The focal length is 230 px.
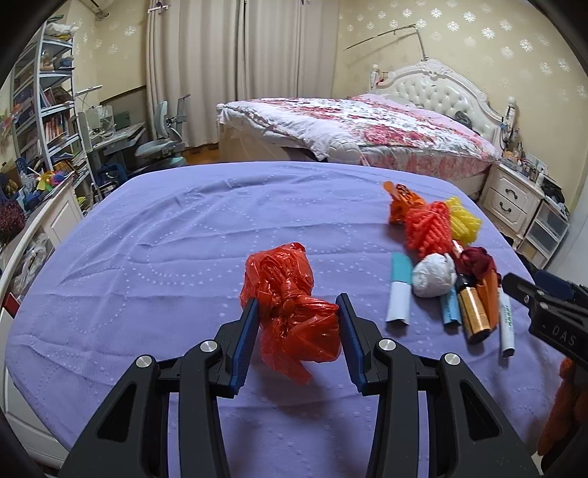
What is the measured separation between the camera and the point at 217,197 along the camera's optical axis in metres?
0.313

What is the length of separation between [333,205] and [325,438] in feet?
0.887

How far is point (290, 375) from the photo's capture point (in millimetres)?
115

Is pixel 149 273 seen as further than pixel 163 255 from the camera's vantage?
No

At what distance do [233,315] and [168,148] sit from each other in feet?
7.050

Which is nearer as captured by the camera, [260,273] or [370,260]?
[260,273]

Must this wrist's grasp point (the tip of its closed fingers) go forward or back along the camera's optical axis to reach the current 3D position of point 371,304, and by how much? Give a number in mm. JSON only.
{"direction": "forward", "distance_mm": 53}

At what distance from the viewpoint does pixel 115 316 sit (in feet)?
0.509

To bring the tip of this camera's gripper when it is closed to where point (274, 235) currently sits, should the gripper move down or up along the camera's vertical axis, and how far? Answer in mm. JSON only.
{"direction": "up", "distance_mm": 47}

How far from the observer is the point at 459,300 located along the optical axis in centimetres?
17.3

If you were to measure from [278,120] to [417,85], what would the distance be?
2.137m

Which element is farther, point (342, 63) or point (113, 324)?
point (342, 63)

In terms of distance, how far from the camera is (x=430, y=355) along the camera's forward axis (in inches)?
5.66

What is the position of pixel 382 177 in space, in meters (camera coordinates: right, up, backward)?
(0.161, 0.133, -0.392)

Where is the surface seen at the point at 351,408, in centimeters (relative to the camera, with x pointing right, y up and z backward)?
(3.6, -10.8, -11.9)

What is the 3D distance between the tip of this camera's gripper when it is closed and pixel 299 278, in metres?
0.018

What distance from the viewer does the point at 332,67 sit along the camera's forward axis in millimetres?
2456

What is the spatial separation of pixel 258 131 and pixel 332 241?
0.919m

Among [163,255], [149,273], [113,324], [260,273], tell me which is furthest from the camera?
[163,255]

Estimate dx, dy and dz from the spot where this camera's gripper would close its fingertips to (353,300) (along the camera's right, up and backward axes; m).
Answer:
(0.049, -0.012, -0.057)

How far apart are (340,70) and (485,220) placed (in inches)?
135.00

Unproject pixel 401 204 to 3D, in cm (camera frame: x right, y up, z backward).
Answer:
(12.4, 5.0, -24.6)

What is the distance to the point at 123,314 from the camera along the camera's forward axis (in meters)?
0.158

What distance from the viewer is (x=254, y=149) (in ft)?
3.972

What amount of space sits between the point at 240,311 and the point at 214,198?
0.652 feet

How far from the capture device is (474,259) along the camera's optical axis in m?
0.172

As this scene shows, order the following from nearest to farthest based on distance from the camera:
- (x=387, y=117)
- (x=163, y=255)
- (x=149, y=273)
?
(x=149, y=273), (x=163, y=255), (x=387, y=117)
